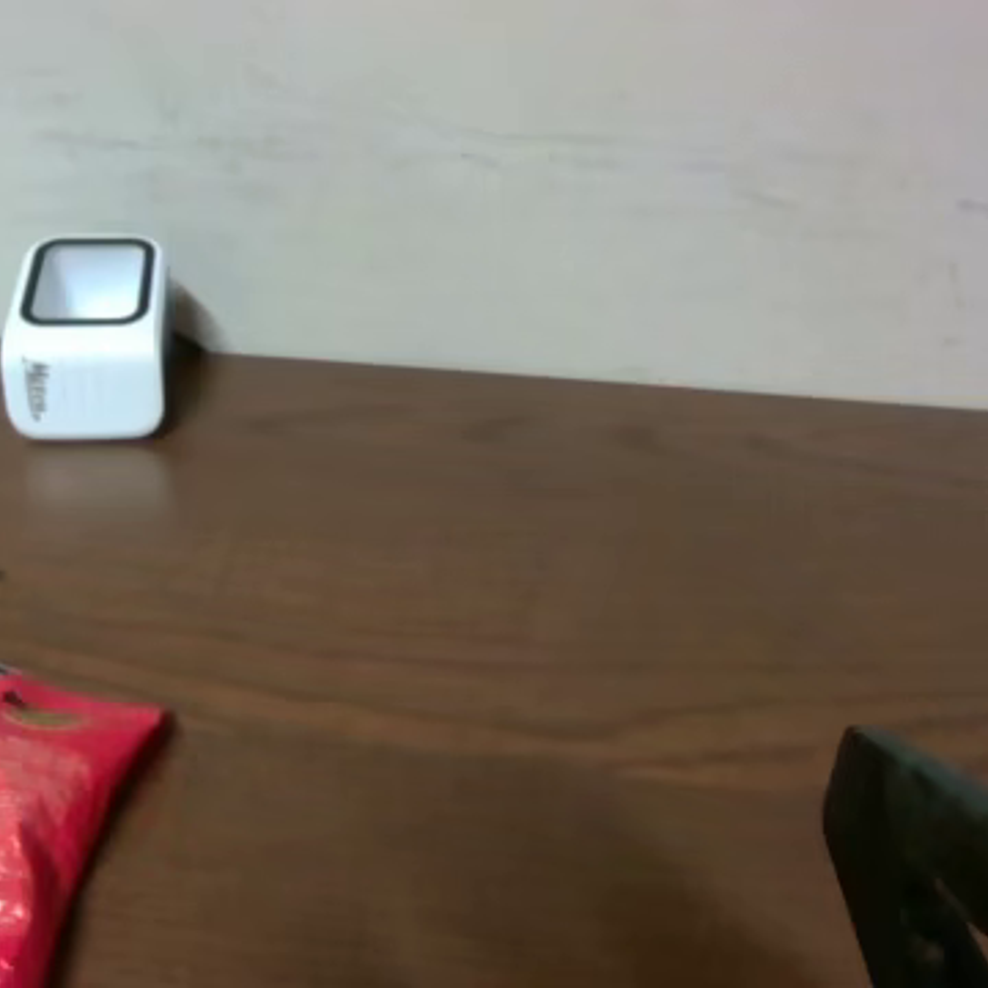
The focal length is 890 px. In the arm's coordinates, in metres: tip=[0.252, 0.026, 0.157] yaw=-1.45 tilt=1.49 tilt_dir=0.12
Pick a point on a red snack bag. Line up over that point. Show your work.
Red snack bag: pixel (28, 750)
Spot straight below the gripper: below the image
Offset right in the image: about -0.103 m
Offset up in the image: about 0.131 m
Image right, in the arm's axes = (cos(yaw), sin(yaw)) = (cos(-1.45), sin(-1.45)) = (0.121, -0.993)
Image up, in the arm's axes = (-sin(yaw), cos(yaw)) = (0.993, 0.121)
Move = offset right * image right + offset up * image up = -0.103 * (0.121, -0.993) + 0.131 * (0.993, 0.121) = (0.118, 0.118) m
Goal = tip + move = (0.252, 0.026) + (0.118, 0.118) = (0.370, 0.144) m
Length of the move = sqrt(0.118^2 + 0.118^2) = 0.167 m
Already lined up (within 0.02 m)? 0.167 >= 0.02, so no
